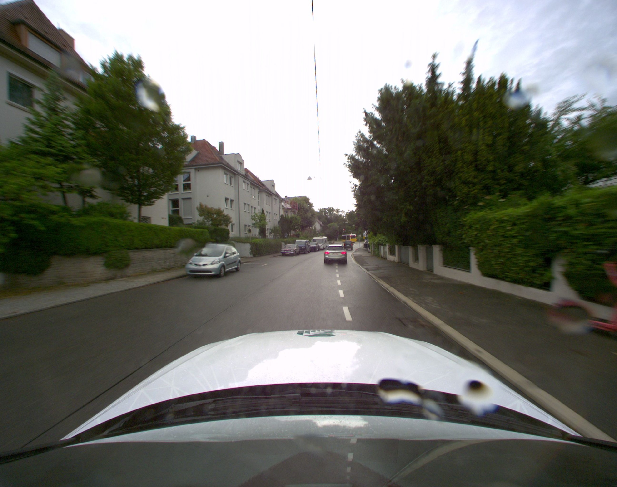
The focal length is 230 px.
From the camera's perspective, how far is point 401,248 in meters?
15.3

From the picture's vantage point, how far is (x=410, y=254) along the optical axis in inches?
505

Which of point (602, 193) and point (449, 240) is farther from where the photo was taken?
point (449, 240)

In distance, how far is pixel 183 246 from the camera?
1402 centimetres

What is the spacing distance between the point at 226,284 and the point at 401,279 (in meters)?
6.85

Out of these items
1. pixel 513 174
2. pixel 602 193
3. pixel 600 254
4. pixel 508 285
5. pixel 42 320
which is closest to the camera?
pixel 600 254

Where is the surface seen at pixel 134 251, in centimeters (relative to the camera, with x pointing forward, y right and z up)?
(1053, -815, -42)

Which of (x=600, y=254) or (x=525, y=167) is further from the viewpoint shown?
(x=525, y=167)

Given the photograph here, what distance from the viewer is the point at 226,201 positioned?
26653 millimetres

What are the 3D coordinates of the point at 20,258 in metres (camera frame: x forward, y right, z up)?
(8.46, -10.71, -0.60)

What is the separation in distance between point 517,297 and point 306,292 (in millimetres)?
5387

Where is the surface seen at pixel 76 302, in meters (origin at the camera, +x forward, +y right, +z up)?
(6.11, -6.26, -1.57)

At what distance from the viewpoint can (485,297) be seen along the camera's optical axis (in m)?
5.67

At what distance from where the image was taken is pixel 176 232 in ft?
43.7

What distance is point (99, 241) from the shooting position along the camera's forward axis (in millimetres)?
9037

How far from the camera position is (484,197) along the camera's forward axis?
758cm

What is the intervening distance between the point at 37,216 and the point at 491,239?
1485 centimetres

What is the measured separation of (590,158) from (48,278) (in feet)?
64.4

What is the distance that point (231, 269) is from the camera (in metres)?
12.1

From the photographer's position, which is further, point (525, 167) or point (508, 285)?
point (525, 167)

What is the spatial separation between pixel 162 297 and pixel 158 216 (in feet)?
39.6

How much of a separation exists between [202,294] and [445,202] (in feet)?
28.8

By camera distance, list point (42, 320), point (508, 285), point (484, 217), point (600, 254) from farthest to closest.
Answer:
point (484, 217), point (508, 285), point (42, 320), point (600, 254)
